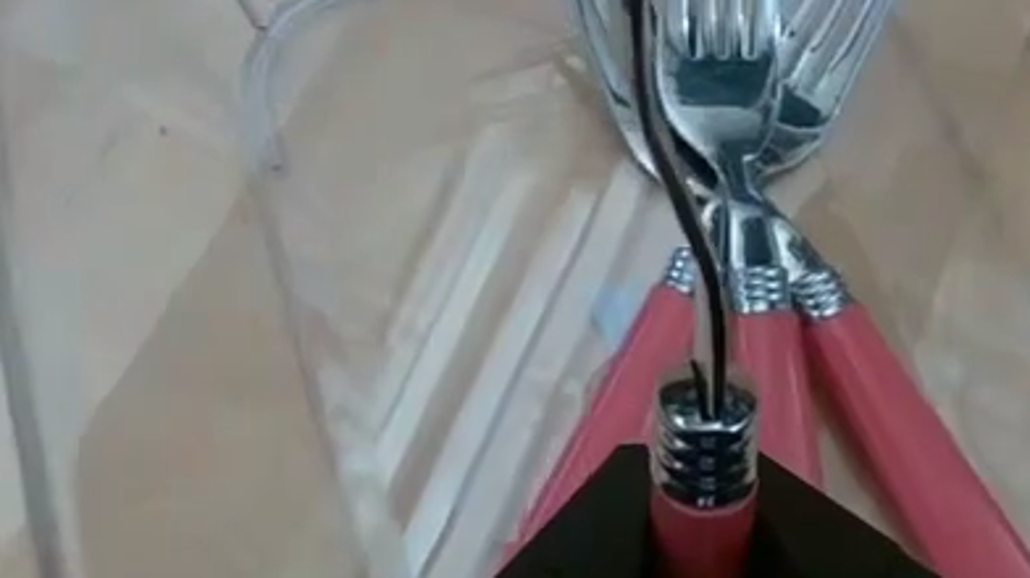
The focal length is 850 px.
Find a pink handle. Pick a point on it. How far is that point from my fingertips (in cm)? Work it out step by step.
Where the fingertips would meet: pixel (677, 477), depth ≈ 11.0 cm
Pink handle: pixel (949, 516), depth ≈ 15.3 cm
Forward = object depth - fingertip depth = 15.3 - 11.0 = 4.3 cm
Right of the fingertips ≈ 5.3 cm
Down from the fingertips ≈ 1.5 cm
Distance = √(forward² + right² + down²) = √(4.3² + 5.3² + 1.5²) = 7.0 cm
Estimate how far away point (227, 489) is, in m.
0.162
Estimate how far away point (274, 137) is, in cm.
18.2
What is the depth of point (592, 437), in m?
0.158
